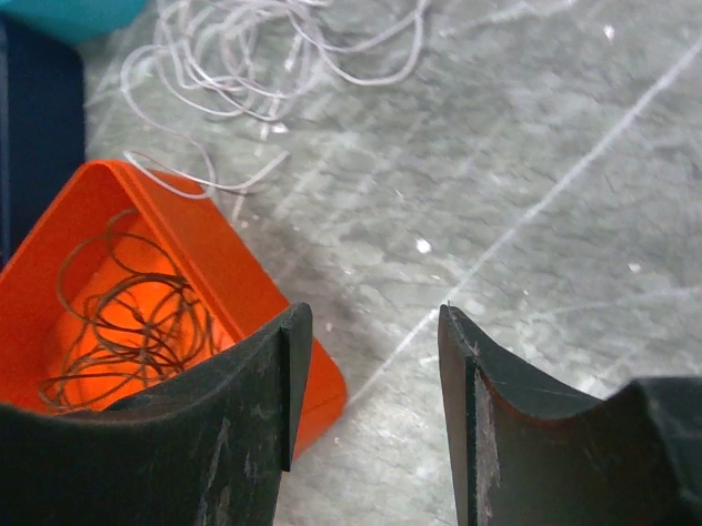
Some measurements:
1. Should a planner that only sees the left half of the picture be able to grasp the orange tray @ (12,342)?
yes
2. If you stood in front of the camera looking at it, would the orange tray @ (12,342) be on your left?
no
